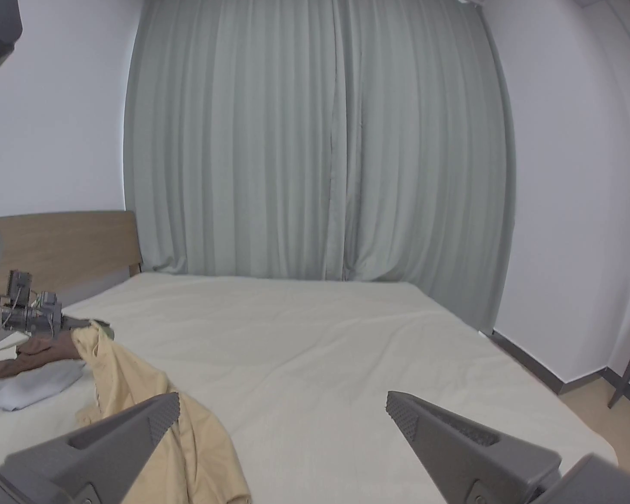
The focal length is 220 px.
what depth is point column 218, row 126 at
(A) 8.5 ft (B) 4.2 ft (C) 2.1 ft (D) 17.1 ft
B
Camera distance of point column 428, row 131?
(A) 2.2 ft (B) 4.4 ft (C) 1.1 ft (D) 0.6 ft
B
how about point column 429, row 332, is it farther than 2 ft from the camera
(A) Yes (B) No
A
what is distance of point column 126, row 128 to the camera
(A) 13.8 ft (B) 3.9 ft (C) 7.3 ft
B
